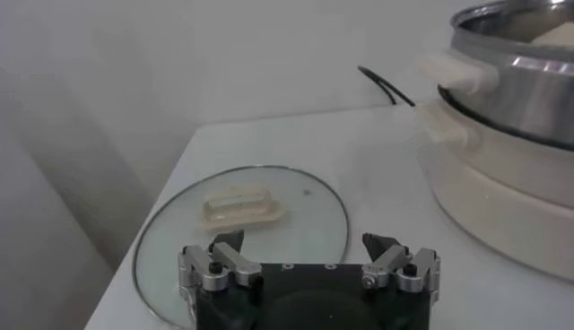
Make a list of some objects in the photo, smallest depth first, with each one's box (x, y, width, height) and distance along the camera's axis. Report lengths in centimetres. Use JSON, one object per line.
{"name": "stainless steel steamer pot", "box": [430, 0, 144, 150], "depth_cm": 26.4}
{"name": "cream electric cooker", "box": [416, 0, 158, 280], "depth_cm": 27.8}
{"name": "glass pot lid", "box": [132, 166, 216, 162], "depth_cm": 41.2}
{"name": "black power cord", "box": [358, 65, 57, 43], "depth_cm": 52.7}

